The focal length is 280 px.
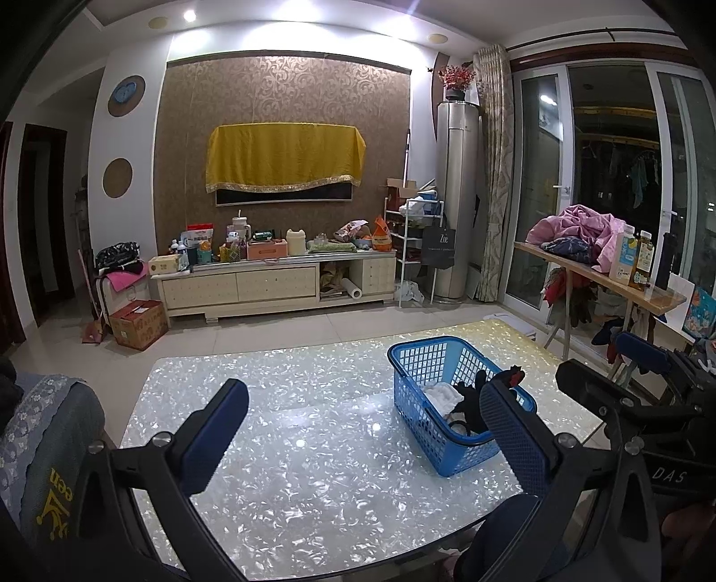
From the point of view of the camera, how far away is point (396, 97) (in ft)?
6.13

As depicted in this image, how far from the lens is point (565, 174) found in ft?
4.81

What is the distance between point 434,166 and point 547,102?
1.25m

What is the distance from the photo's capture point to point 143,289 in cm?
151.5

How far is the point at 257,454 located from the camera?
40.0 centimetres

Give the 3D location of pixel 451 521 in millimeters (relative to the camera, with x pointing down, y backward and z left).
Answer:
(328, -292, -133)

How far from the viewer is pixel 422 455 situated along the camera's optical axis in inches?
16.63

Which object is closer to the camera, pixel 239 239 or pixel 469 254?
pixel 239 239

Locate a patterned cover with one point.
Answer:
[40,430]

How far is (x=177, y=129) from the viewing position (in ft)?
4.55

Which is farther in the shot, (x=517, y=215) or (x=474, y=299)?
(x=474, y=299)

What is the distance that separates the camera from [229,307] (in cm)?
166.9

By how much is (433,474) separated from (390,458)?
8.1 cm

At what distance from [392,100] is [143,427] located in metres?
2.56

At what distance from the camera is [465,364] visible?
0.54 metres

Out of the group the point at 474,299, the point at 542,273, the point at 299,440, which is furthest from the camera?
the point at 474,299

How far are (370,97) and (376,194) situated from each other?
0.87m

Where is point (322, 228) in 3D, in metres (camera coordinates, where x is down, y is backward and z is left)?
(-0.555, -2.054, 0.301)
